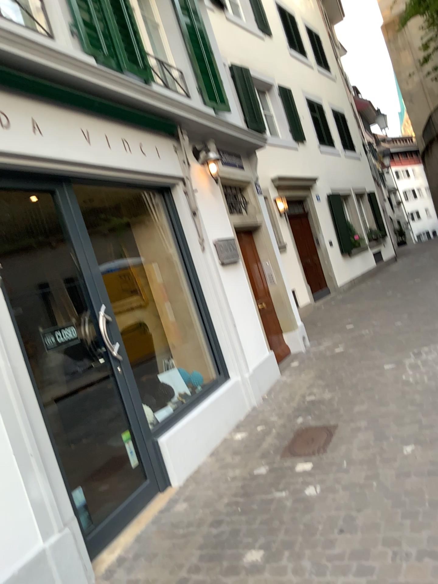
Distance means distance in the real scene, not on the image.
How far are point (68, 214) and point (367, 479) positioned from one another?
2.60 meters

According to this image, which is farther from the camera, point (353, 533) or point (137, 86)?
point (137, 86)

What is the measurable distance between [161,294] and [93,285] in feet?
4.93

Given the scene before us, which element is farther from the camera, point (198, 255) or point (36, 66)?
point (198, 255)

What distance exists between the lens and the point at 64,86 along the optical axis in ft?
11.0

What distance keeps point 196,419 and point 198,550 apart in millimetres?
1452

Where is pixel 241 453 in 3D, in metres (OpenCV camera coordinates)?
(0.17, 1.27, 3.78)

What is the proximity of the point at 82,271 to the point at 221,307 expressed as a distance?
1.79m

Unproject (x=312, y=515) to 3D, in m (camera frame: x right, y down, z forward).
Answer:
(0.50, 1.23, 2.64)

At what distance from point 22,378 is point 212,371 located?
2524 millimetres

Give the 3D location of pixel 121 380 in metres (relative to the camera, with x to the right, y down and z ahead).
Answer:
(-0.71, 0.65, 3.51)

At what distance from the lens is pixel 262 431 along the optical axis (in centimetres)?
414

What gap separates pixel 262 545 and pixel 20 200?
3440 millimetres

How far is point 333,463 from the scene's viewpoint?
10.4 feet

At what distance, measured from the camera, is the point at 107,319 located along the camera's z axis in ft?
11.5

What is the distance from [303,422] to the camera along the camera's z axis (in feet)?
13.3

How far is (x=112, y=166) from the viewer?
3801 millimetres

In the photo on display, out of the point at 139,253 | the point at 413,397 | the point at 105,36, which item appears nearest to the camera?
the point at 413,397

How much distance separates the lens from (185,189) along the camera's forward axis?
481 centimetres

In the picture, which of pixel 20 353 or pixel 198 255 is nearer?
pixel 20 353

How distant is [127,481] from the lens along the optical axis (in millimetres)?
3408

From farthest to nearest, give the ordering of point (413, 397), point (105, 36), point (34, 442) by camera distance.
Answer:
point (105, 36) → point (413, 397) → point (34, 442)

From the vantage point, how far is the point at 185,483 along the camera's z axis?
3.53 metres
